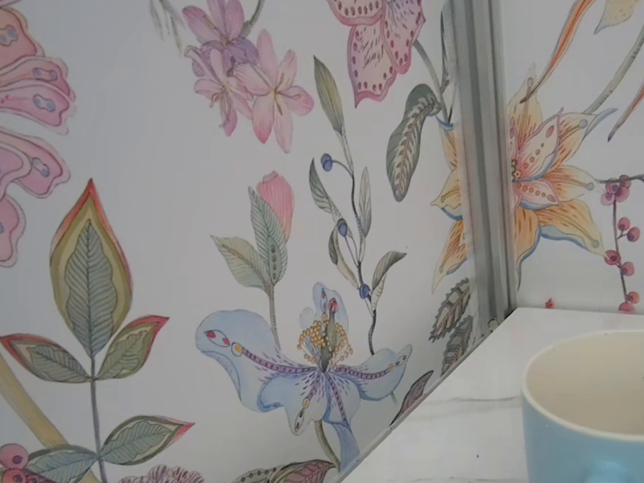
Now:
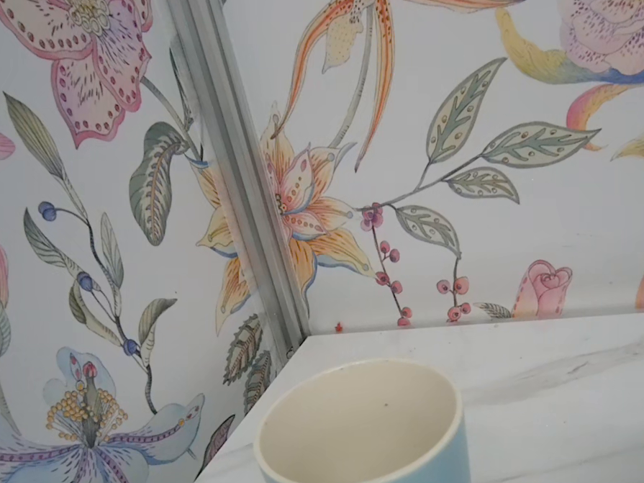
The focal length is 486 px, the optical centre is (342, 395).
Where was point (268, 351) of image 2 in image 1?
[471, 317]
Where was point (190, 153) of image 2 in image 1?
[440, 115]
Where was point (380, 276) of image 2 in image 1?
[610, 255]
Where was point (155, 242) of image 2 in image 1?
[399, 198]
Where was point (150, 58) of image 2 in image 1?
[424, 22]
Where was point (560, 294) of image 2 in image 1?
out of view
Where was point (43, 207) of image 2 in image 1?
[324, 159]
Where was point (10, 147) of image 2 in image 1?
[310, 104]
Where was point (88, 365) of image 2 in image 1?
[333, 301]
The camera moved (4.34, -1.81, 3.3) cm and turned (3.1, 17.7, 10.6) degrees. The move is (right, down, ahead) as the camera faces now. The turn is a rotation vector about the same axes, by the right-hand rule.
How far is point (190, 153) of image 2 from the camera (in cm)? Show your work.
Same point in image 1: (440, 115)
Lens distortion: small, but non-square pixels can throw off triangulation
Depth by eye ≈ 45.4 cm
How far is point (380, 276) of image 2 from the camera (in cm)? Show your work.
Same point in image 1: (610, 255)
Lens distortion: small, but non-square pixels can throw off triangulation
Depth by eye ≈ 52.8 cm
